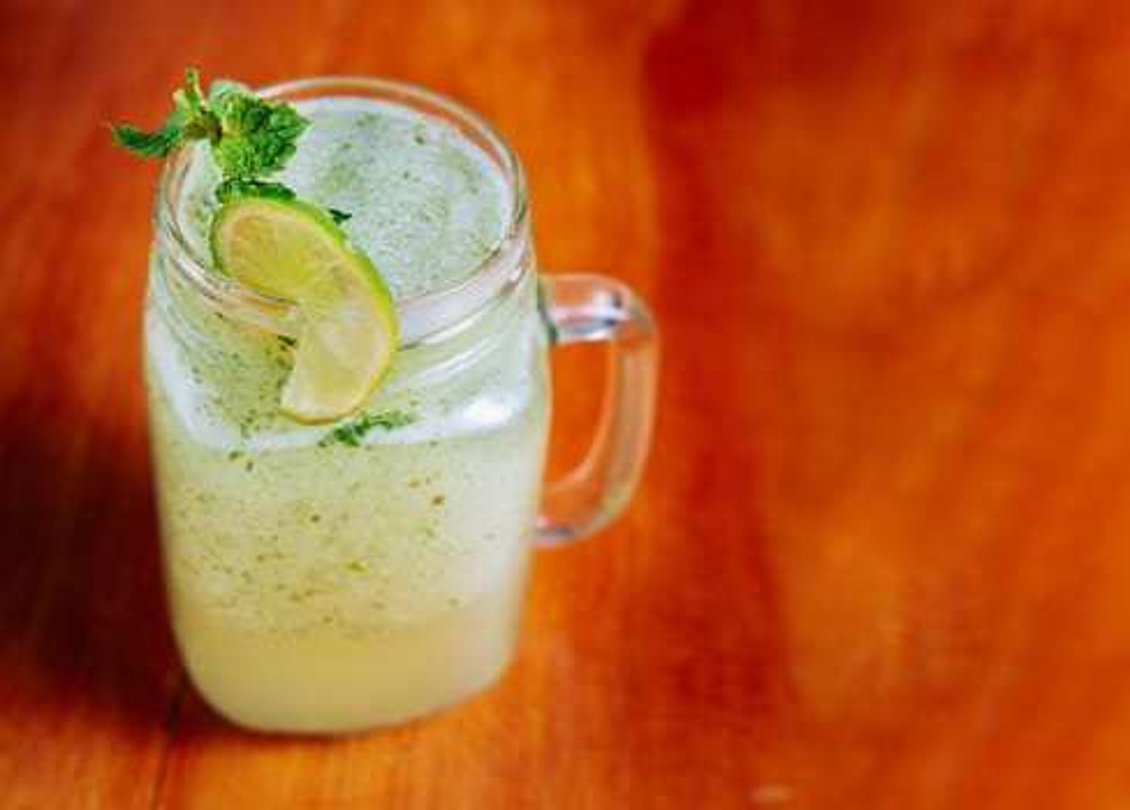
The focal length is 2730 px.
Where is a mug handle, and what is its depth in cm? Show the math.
Pixel: (617, 408)
Edge pixels: (593, 533), (607, 278)
Apparent span = sqrt((607 - 593)^2 + (533 - 278)^2) = 255 px
Real span: about 5.6 cm
Distance = focal length * real span / apparent span = 2730 * 5.6 / 255 = 60.0 cm
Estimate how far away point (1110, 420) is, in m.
0.657
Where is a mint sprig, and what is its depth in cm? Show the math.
Pixel: (228, 135)
Edge pixels: (109, 126), (295, 149)
Apparent span = sqrt((295 - 109)^2 + (149 - 126)^2) = 187 px
Real span: about 3.4 cm
Distance = focal length * real span / apparent span = 2730 * 3.4 / 187 = 49.6 cm
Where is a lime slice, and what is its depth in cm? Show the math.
Pixel: (318, 295)
Edge pixels: (255, 197), (367, 399)
Apparent span = sqrt((367 - 255)^2 + (399 - 197)^2) = 231 px
Real span: about 4.1 cm
Distance = focal length * real span / apparent span = 2730 * 4.1 / 231 = 48.5 cm
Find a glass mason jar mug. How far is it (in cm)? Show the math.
Pixel: (385, 482)
Edge pixels: (302, 732), (455, 107)
Apparent span = sqrt((455 - 302)^2 + (732 - 107)^2) = 643 px
Real span: about 12.6 cm
Distance = focal length * real span / apparent span = 2730 * 12.6 / 643 = 53.5 cm
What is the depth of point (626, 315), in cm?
57.3
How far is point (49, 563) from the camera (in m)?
0.601
